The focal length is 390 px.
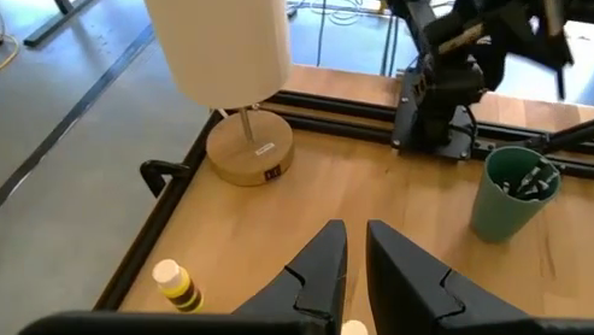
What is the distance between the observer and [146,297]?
0.515 metres

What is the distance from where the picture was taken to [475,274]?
1.640ft

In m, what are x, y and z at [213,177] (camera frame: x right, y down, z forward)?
(-0.132, 0.016, 0.631)

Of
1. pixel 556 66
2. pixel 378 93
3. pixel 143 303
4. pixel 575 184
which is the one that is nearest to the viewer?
pixel 556 66

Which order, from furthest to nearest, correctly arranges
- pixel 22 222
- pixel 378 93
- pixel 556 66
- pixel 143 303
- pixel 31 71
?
pixel 31 71 → pixel 22 222 → pixel 378 93 → pixel 143 303 → pixel 556 66

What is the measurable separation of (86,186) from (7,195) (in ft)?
1.068

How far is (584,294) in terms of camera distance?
0.472m

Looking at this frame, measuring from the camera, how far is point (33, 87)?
7.183 feet

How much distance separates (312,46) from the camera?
223.6cm

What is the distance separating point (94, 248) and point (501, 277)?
1.482m

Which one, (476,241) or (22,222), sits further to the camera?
(22,222)

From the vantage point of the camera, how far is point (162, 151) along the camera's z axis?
1.839m

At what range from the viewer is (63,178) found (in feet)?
5.774

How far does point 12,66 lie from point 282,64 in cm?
248.2

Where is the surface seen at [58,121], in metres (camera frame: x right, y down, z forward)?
(-1.193, -0.232, 2.003)

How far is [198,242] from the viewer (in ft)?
1.838

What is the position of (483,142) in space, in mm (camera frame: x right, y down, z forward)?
(302, -40, 614)

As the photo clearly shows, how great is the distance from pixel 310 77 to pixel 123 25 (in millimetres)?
2236

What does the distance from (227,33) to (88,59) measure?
7.482 feet

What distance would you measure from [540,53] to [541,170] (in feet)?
0.573

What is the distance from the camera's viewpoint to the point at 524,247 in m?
0.518

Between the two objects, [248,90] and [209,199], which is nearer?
[248,90]

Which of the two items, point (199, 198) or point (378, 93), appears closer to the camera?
point (199, 198)
